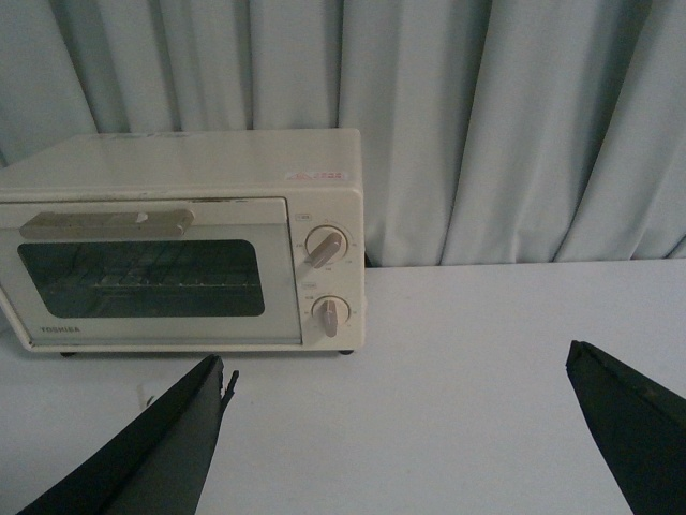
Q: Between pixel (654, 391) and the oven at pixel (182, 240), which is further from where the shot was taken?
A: It's the oven at pixel (182, 240).
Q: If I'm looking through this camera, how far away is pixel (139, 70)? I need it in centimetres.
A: 47 cm, roughly.
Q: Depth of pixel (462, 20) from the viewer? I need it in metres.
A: 0.44 m or so.
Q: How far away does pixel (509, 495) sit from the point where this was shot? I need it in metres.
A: About 0.33 m from the camera.
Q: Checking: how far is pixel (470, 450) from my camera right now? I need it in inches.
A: I'd say 14 in.
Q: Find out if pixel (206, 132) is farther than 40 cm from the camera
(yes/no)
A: yes
